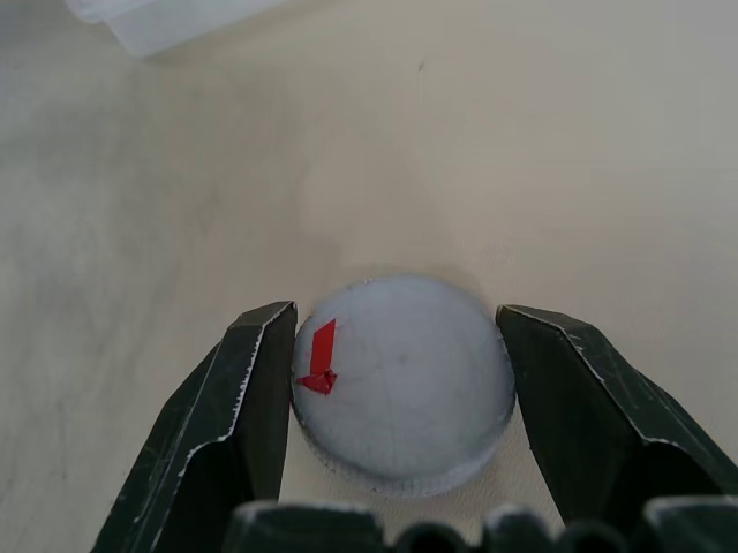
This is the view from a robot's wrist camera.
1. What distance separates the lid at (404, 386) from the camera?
About 0.086 m.
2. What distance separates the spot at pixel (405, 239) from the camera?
About 0.126 m.
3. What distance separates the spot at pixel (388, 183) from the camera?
About 0.135 m.
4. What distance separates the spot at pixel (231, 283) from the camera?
About 0.128 m.
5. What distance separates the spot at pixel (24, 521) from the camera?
About 0.104 m.
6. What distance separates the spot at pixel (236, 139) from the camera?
About 0.150 m.
